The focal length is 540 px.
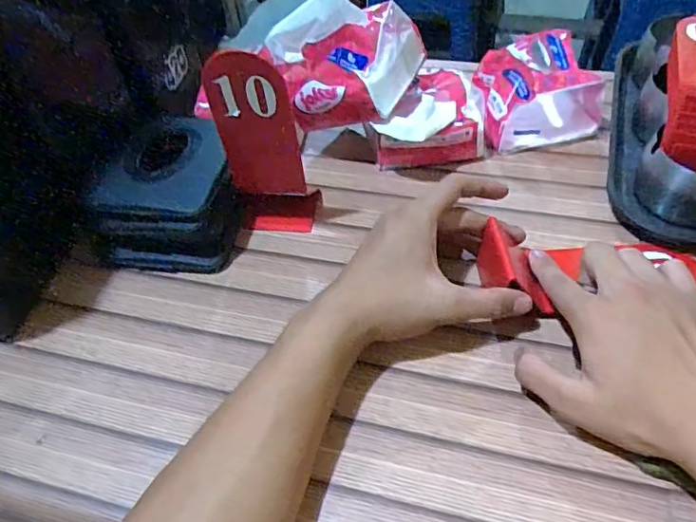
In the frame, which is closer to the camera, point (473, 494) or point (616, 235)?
point (473, 494)

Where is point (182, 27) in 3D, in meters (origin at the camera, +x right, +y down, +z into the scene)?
(-0.178, -0.251, 0.587)

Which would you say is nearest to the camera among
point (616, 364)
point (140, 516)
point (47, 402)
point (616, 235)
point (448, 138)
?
point (140, 516)

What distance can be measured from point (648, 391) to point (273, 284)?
10.42 inches

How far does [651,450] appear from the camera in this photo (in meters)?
0.289

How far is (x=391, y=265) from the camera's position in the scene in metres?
0.352

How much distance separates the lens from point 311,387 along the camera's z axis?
0.308 metres

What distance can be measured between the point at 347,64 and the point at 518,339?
267 mm

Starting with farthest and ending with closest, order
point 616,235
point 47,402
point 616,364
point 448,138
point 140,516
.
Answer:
point 448,138, point 616,235, point 47,402, point 616,364, point 140,516

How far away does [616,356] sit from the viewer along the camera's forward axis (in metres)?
0.308

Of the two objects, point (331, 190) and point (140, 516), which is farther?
point (331, 190)

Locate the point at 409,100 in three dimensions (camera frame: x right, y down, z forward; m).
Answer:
(0.056, -0.145, 0.492)

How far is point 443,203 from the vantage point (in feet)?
1.211

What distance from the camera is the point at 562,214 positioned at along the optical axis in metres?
0.459

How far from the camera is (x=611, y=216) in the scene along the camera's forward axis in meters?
0.453

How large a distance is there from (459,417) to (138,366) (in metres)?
0.228

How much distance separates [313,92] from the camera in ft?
1.505

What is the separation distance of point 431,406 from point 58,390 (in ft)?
0.833

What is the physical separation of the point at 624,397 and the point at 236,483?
0.694 ft

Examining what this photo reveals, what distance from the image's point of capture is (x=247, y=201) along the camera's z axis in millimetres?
459

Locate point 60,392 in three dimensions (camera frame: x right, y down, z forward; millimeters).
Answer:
(-197, 90, 373)

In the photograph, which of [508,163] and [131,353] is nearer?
[131,353]

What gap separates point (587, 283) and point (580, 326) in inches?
2.14
